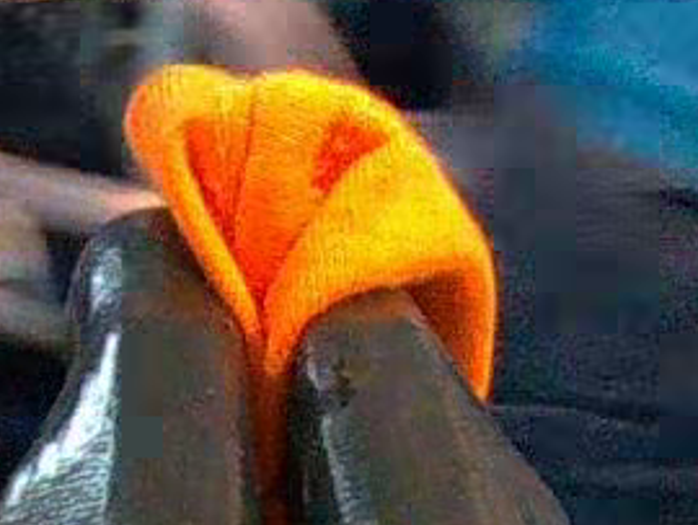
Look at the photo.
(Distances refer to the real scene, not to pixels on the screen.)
Query: Point 84,484 to point 363,347, how far? No need to be exact.
Result: 2 cm
Query: Point 283,81 to point 158,314, how far? No need to be exact.
Result: 2 cm
Query: Point 223,164 to point 355,350, how far? No need to be exact.
Result: 2 cm
Query: I'd like the distance from the camera to point 84,484. No need to be exact.
Result: 6 cm
Query: Tell me how far into the scene point 355,350 sits, measured from the camera. No need to be exact.
Result: 7 cm
